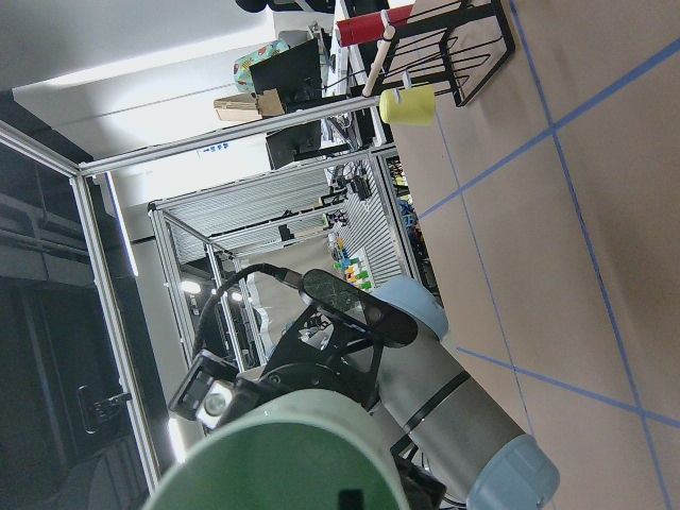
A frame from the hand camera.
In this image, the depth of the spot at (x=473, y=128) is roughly 91.9 centimetres.
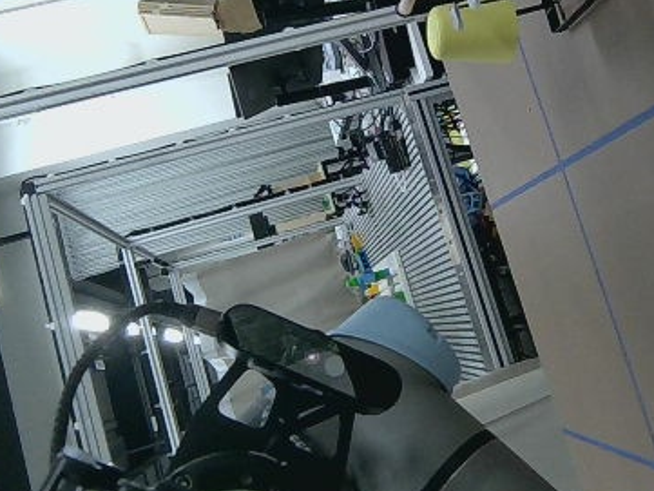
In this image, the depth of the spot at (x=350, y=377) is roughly 41.6 centimetres.
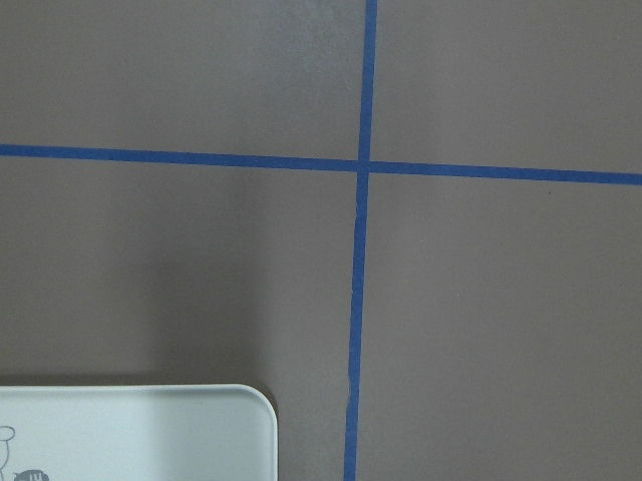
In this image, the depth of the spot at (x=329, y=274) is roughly 40.0 centimetres.
